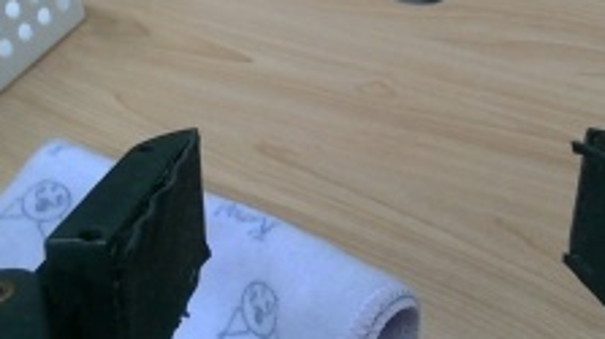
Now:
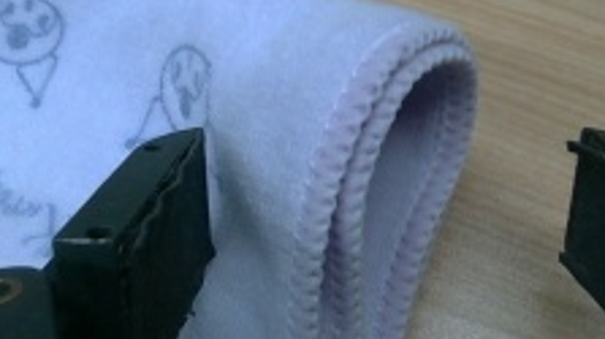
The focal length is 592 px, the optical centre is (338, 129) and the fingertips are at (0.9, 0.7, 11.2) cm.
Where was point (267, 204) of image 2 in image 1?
out of view
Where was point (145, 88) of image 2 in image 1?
[231, 301]
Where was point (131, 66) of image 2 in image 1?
[223, 287]
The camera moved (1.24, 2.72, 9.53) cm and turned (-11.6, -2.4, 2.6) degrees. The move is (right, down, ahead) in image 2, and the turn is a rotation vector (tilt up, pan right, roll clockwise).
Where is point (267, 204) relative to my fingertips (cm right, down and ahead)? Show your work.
In image 1: out of view, so can't triangulate
Depth by eye ≈ 9.3 cm
Right of the camera = (x - centre x) * depth / focal length = (267 - 338) * 9.3 / 592 = -1.1 cm
Down from the camera = (y - centre y) * depth / focal length = (204 - 129) * 9.3 / 592 = 1.2 cm
From the fingertips = (right, down, depth) - fingertips = (-1.1, 1.2, 9.3) - (0.9, 0.7, 11.2) = (-2.0, 0.5, -1.9) cm
Between the fingers? maybe
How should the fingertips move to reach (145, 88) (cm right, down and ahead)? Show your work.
In image 1: (231, 301)
Lens distortion: small
Without the rotation = (231, 301) rotated by (11.6, 2.4, -2.6) degrees = (265, 180)
Parallax in x = 265 - 145 = 120 px
Pixels from centre = 265 - 338 = -73 px
Depth = (focal length * move right - pixels from centre * move ahead) / parallax = (592 * 1.24 - (-73) * 9.53) / 120 = (734.08 - (-695.69)) / 120 = 1429.77 / 120 = 11.9 cm
Right of the camera = (x - centre x) * depth / focal length = (145 - 338) * 11.9 / 592 = -3.9 cm
Down from the camera = (y - centre y) * depth / focal length = (88 - 129) * 11.9 / 592 = -0.8 cm
From the fingertips = (right, down, depth) - fingertips = (-3.9, -0.8, 11.9) - (0.9, 0.7, 11.2) = (-4.8, -1.5, 0.7) cm
Between the fingers? maybe
